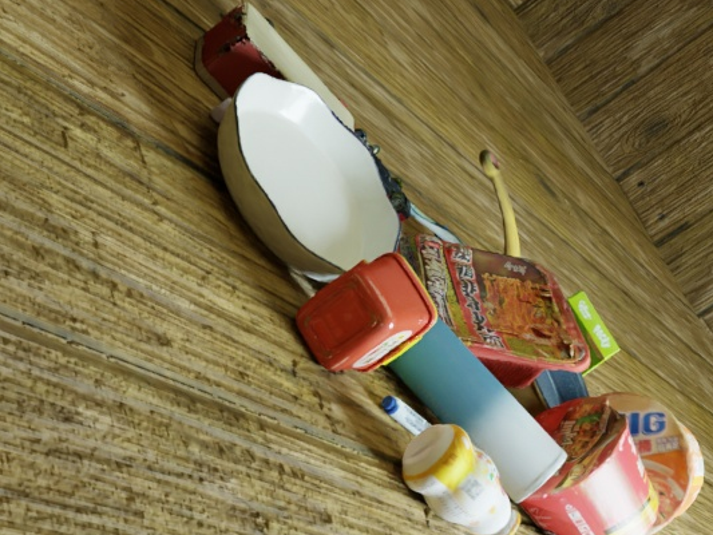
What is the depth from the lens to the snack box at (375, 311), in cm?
98.6
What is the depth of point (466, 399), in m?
1.046
